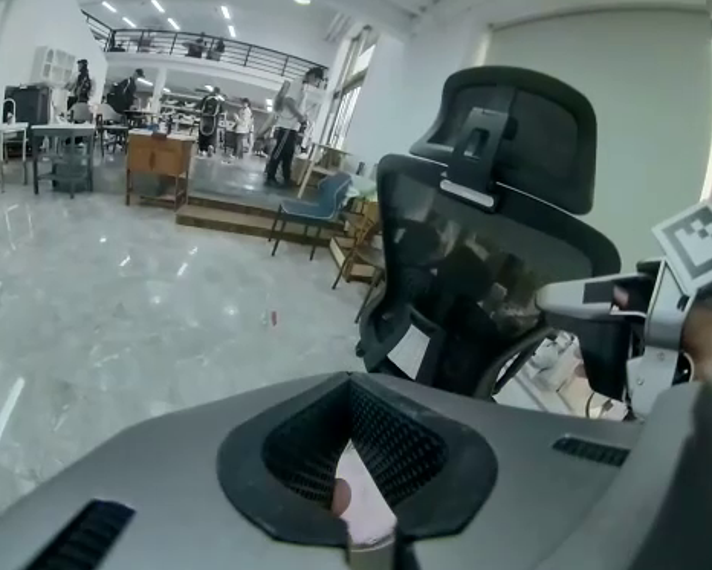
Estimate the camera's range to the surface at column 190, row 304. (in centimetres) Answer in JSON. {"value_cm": 107.9}
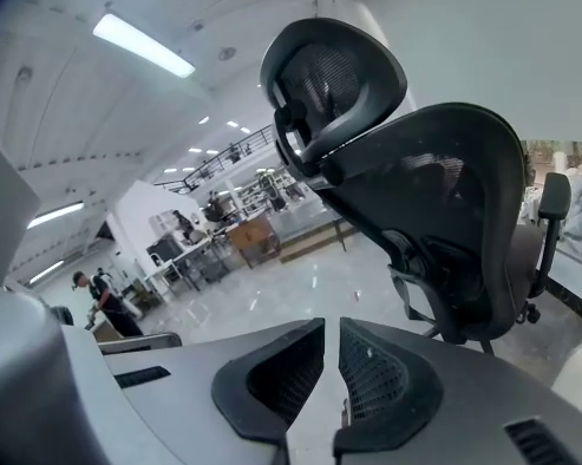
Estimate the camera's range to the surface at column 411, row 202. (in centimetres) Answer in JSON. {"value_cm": 28.6}
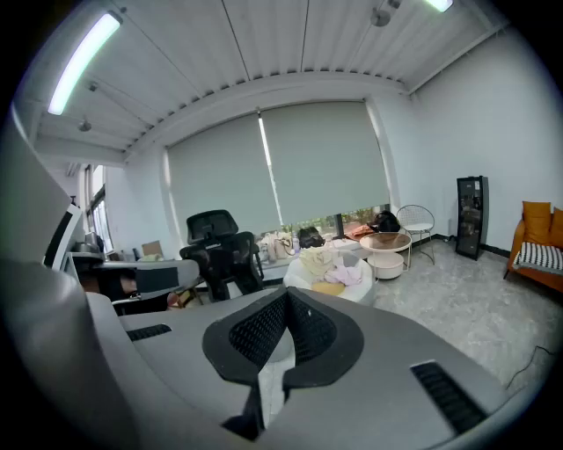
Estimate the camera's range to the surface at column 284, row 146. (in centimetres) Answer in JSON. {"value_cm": 168.6}
